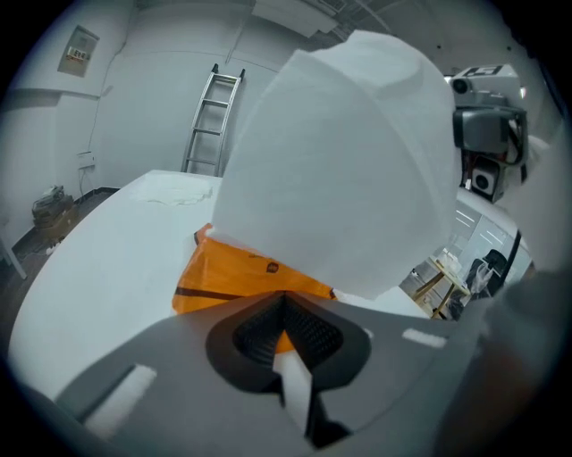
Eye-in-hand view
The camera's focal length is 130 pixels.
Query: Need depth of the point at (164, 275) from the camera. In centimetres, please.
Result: 12.7 cm
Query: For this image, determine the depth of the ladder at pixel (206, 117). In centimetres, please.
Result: 116.5 cm
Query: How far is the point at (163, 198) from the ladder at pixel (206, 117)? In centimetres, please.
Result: 164.4 cm
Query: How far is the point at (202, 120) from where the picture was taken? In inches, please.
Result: 45.9 in
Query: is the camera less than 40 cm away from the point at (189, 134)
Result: no
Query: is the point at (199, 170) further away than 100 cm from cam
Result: yes
